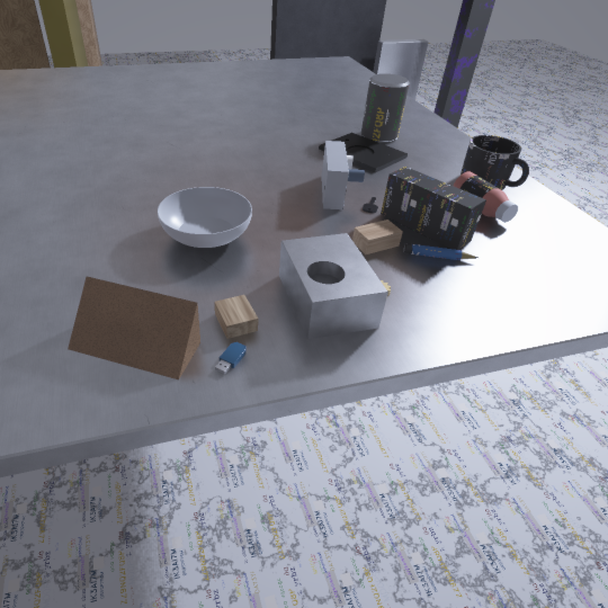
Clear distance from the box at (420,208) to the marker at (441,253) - 1.1 centimetres
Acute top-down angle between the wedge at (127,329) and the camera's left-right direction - 14°
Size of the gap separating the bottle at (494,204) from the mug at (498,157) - 2.1 centimetres
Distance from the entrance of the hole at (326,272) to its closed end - 1.9 centimetres
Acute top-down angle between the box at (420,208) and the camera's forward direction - 50°
